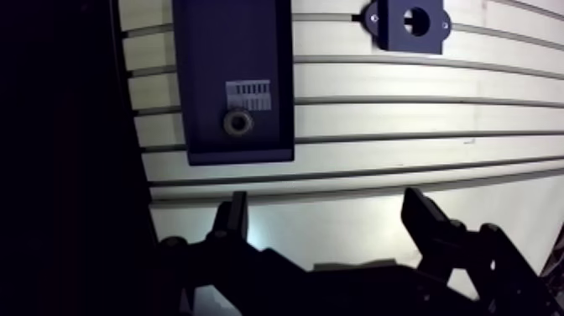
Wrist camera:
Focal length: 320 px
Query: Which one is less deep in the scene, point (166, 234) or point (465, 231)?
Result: Point (465, 231)
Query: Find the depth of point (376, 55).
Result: 14.2 inches
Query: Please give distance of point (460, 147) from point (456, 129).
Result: 1.2 inches
